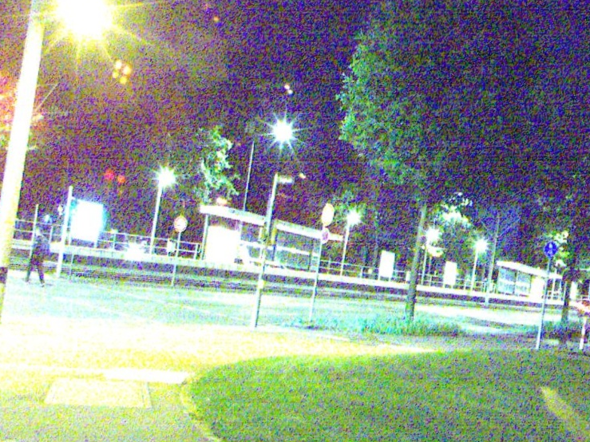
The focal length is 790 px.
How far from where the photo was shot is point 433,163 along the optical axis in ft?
75.4

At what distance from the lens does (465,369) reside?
8.17 meters

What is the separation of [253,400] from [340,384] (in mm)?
1027

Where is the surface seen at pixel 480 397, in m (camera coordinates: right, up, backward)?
(1.65, -1.51, -6.80)

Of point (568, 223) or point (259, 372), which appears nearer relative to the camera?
point (259, 372)

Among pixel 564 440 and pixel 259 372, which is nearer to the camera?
pixel 564 440

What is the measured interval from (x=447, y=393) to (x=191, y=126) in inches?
2039

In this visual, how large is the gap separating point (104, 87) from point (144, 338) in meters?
64.9

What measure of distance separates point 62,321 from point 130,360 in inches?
232

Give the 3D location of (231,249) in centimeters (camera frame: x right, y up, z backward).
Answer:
(-369, -167, -4867)

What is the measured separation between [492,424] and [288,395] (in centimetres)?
235

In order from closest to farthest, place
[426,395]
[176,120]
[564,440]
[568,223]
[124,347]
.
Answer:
1. [564,440]
2. [426,395]
3. [124,347]
4. [568,223]
5. [176,120]

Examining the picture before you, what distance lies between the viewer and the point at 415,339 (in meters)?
20.9

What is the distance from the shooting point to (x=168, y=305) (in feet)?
80.2

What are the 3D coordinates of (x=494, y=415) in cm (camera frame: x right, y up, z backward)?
(164, -154, -626)

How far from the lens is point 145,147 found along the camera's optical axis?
187ft

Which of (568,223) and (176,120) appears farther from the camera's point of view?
(176,120)

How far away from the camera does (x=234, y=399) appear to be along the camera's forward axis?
7.87 m

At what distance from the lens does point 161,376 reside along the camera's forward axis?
950cm

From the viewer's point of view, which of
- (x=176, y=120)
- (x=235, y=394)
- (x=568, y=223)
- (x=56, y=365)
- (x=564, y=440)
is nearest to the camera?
(x=564, y=440)

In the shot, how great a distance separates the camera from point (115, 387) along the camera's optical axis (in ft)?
27.8

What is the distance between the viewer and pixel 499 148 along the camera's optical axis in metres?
23.1

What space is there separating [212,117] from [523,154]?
124 ft
